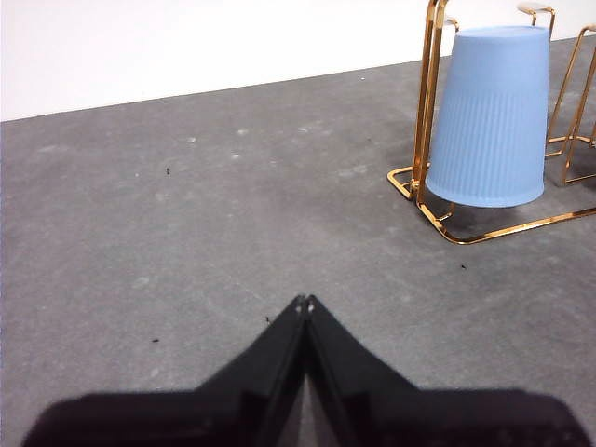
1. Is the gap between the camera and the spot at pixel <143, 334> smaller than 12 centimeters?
nope
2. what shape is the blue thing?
Tapered cylinder, wider at the bottom
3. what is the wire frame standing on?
It's standing on the dark grey surface.
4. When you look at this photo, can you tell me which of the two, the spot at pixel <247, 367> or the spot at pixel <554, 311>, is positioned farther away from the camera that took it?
the spot at pixel <554, 311>
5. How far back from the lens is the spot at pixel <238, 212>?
38.5 centimeters
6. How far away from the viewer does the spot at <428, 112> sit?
34.1 centimeters
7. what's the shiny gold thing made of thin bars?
It's a gold-coloured metal wire rack or stand.
